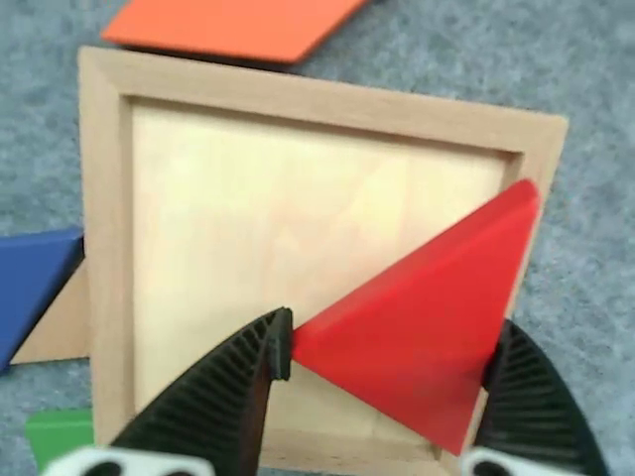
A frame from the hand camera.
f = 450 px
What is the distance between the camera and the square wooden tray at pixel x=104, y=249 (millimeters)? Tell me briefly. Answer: About 128 mm from the camera.
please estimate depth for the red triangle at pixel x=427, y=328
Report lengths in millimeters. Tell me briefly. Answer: About 107 mm from the camera.
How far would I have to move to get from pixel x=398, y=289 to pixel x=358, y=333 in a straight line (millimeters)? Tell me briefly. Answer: I'd say 16 mm.
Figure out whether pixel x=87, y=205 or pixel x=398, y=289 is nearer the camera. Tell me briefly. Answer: Pixel x=398, y=289 is in front.
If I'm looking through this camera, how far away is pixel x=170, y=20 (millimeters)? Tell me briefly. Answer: The depth is 110 mm.
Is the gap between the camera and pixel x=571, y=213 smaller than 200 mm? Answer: yep
